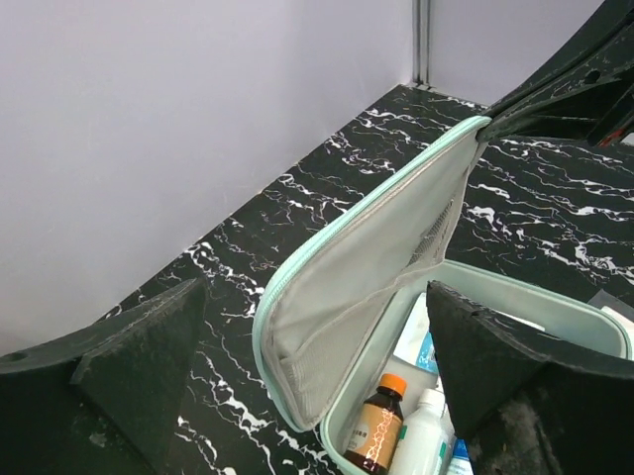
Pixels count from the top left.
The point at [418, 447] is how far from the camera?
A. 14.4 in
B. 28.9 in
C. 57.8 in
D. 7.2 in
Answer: A. 14.4 in
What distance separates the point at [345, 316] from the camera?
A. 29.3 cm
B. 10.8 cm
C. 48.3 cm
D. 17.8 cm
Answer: A. 29.3 cm
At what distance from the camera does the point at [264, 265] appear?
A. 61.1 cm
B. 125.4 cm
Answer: A. 61.1 cm
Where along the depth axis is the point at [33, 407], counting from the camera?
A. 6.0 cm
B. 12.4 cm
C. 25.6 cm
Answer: A. 6.0 cm
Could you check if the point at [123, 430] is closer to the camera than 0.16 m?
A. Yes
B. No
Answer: A. Yes
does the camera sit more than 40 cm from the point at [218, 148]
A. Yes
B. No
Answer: A. Yes
